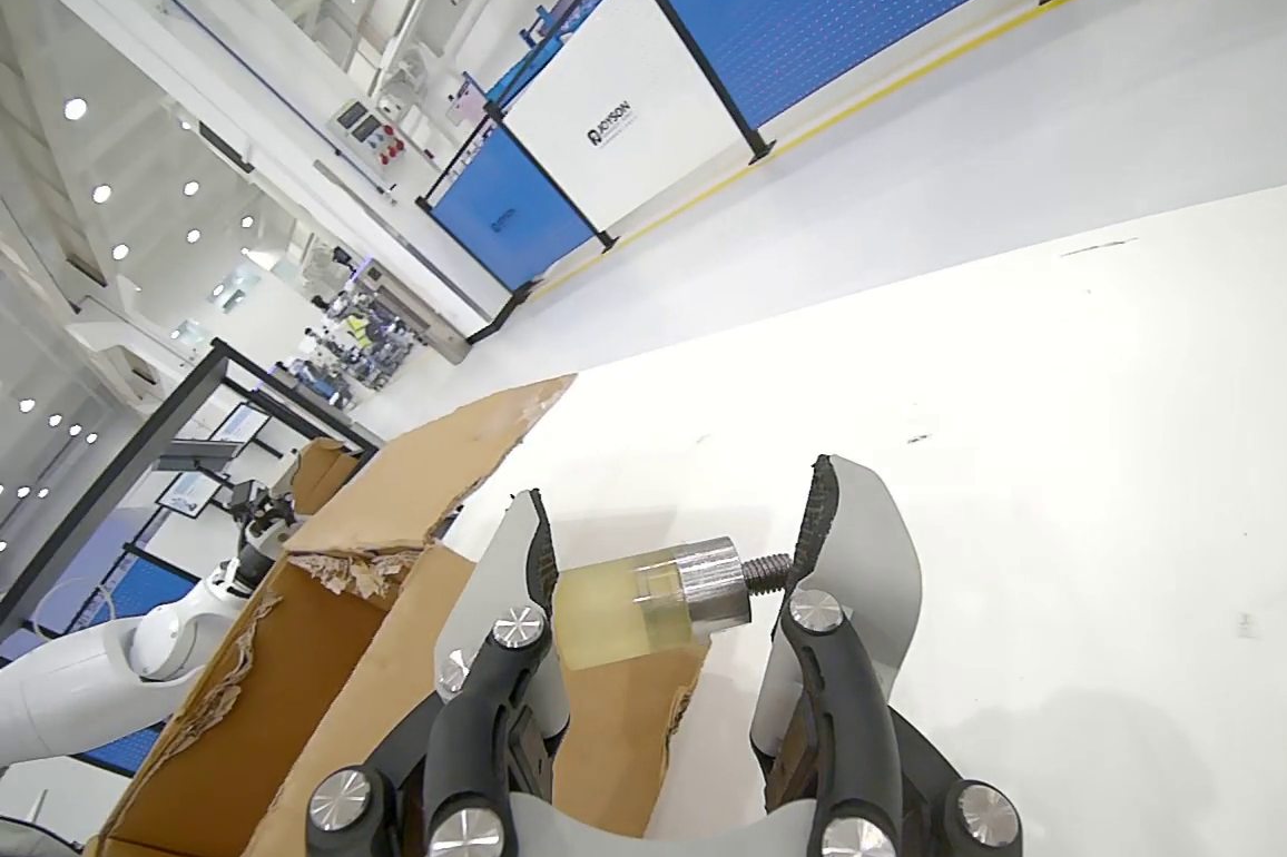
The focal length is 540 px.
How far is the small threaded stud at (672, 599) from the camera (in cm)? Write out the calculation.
True span ≈ 2.3 cm
Edges: (661, 550), (683, 648)
Apparent span = √((683 − 661)² + (648 − 550)²) = 100 px
Depth = focal length × true span ÷ apparent span = 540 × 2.3 ÷ 100 = 12.4 cm
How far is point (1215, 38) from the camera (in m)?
1.146
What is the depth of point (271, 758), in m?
0.401
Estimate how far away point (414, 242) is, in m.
4.040
